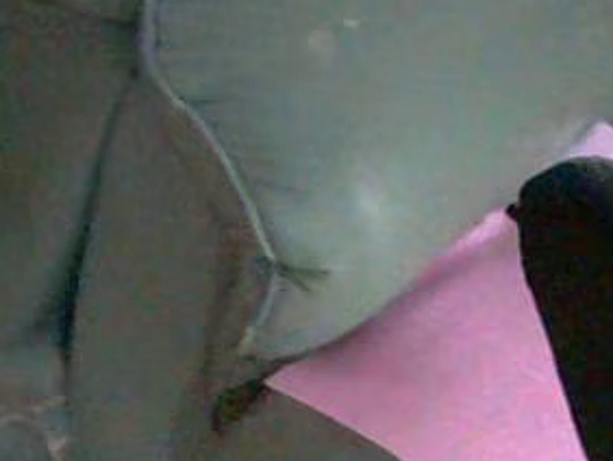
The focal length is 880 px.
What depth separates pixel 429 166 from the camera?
548mm

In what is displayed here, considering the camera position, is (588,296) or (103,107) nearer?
(588,296)

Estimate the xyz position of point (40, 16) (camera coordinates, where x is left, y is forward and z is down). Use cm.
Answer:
(19.0, 60.1, -15.3)

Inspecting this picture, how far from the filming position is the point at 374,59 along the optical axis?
53.4 cm

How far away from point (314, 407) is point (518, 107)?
276mm

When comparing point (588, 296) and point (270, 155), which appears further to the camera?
point (270, 155)

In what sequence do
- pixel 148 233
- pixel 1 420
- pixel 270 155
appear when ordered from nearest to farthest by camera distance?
pixel 270 155 → pixel 148 233 → pixel 1 420

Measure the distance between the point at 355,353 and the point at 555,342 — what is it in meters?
0.435

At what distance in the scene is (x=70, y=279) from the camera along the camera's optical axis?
2.568 ft

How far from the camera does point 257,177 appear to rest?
494 millimetres

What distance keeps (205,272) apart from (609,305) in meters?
0.493

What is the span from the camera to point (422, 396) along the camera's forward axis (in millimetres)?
513

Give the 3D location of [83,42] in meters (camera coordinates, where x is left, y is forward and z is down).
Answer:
(0.155, 0.593, -0.131)

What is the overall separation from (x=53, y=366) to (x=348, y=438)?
1.824 ft

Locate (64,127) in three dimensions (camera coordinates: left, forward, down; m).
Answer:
(0.183, 0.645, -0.078)

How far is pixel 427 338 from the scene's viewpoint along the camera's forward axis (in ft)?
1.804

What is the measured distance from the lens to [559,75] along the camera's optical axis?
2.284 ft

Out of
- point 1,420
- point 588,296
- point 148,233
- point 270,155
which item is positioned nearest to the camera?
point 588,296

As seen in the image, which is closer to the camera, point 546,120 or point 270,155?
point 270,155

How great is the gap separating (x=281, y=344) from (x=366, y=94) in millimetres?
155

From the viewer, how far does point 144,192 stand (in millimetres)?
601

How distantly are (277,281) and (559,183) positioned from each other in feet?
1.338

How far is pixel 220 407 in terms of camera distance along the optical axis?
587 mm
